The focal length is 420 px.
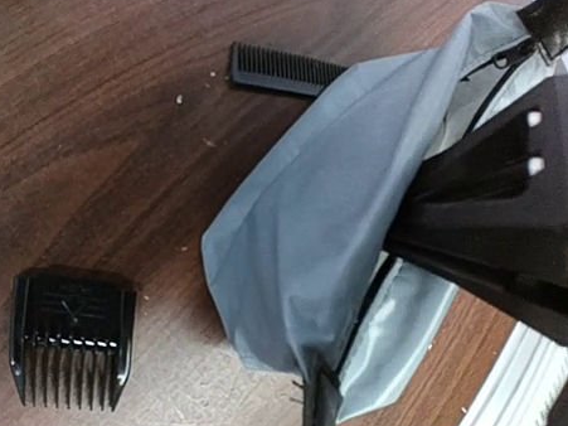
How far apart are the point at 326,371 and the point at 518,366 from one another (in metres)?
0.292

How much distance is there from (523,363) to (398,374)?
263 millimetres

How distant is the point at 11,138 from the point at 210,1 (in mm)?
117

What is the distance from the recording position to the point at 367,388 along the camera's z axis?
0.373 ft

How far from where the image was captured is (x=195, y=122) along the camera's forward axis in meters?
0.188

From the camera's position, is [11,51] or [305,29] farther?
[305,29]

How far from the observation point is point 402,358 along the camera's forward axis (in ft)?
0.397

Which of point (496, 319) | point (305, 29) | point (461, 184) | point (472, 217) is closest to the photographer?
point (472, 217)

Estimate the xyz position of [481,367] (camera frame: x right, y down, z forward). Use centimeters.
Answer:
(14.6, 11.3, 27.6)

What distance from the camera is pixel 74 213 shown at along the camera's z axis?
0.158m

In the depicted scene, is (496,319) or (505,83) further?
(496,319)

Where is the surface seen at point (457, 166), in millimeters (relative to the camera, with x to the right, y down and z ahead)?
(52, -15, 121)

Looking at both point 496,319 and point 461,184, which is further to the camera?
point 496,319

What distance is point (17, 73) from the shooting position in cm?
14.9

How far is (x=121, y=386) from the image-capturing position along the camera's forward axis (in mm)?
153

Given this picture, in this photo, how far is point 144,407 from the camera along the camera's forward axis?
16.1 centimetres

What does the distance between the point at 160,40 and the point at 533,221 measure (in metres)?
0.172

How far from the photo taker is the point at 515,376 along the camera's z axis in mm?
299

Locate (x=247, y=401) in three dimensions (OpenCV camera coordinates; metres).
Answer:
(-0.018, 0.088, 0.185)

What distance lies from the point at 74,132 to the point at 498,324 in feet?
1.005

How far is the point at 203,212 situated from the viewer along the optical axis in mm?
185

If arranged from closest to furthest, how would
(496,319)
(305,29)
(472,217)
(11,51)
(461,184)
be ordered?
1. (472,217)
2. (461,184)
3. (11,51)
4. (305,29)
5. (496,319)
